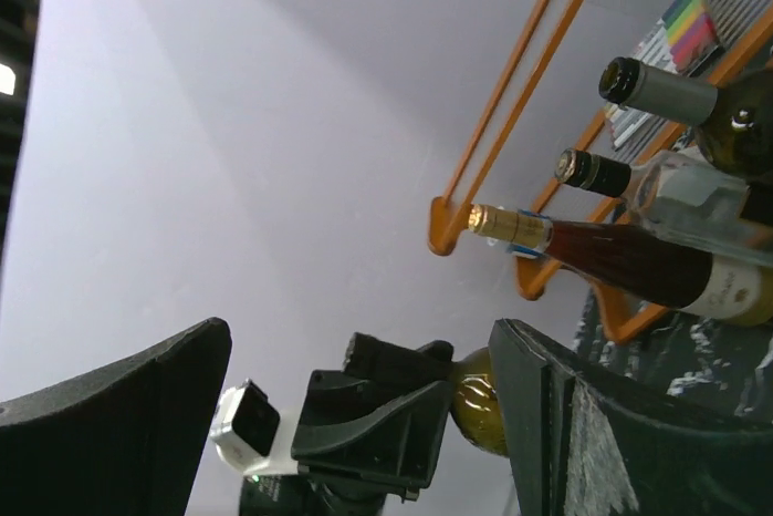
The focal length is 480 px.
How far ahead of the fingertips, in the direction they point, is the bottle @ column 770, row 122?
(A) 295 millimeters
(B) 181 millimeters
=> (B) 181 millimeters
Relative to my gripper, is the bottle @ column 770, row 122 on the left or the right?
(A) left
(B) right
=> (B) right
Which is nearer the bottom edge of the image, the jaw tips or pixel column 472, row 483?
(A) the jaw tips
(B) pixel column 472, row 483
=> (B) pixel column 472, row 483
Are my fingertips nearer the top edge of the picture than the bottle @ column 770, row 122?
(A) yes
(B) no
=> (B) no
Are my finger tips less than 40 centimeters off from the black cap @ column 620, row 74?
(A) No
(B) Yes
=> (B) Yes
